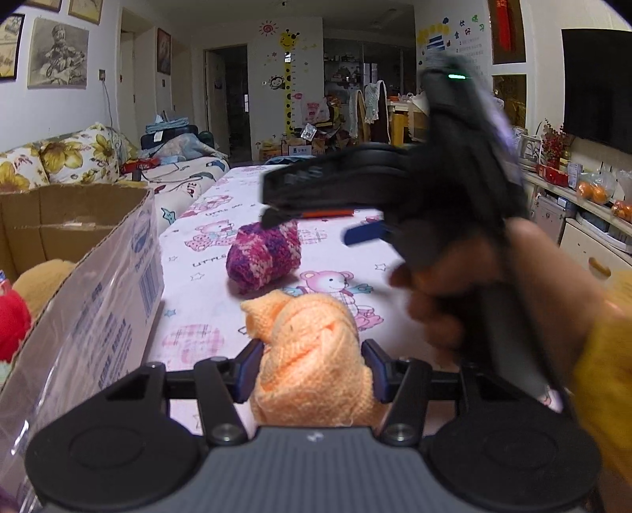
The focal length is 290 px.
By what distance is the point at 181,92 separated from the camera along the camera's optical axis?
2.786 meters

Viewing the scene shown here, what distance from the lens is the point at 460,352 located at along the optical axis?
0.125 m

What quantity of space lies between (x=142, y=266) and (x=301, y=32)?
4.003m

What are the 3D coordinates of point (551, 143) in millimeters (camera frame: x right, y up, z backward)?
(1205, 679, -1014)

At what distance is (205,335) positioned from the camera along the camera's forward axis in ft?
0.666

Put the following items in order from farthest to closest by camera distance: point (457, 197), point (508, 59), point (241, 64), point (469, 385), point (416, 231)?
point (241, 64), point (508, 59), point (416, 231), point (457, 197), point (469, 385)

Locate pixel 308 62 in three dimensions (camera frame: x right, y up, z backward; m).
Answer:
(-0.063, 2.695, -2.988)

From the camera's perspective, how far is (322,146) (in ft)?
11.394

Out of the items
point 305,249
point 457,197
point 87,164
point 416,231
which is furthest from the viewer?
point 87,164

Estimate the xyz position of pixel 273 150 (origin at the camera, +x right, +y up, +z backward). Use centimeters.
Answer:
(-50.1, 160.0, -346.6)

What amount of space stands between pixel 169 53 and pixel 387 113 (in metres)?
2.314

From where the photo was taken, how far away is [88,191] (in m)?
0.184

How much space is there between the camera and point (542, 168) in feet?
3.239

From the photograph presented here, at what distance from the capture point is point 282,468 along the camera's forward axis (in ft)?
0.159

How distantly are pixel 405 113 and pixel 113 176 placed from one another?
1737 millimetres

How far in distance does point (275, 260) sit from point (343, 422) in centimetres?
16.4

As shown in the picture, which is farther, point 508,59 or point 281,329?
point 508,59

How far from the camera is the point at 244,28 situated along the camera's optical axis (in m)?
2.626

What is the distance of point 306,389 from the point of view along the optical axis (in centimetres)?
9.9

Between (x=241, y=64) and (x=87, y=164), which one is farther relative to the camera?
(x=241, y=64)

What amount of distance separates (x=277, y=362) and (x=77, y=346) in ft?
0.272

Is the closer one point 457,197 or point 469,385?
point 469,385

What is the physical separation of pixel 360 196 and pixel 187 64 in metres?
3.850
